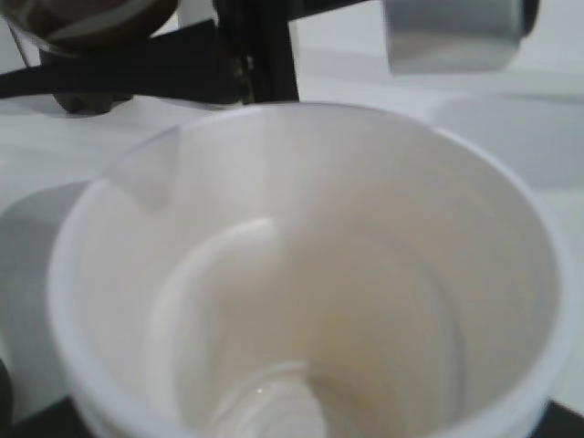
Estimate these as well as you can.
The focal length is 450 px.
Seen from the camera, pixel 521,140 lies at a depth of 27.2 centimeters.
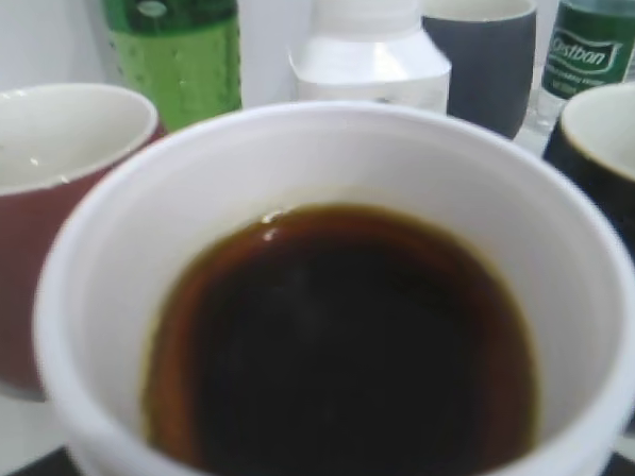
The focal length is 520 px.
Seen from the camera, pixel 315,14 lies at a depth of 18.0 centimeters.
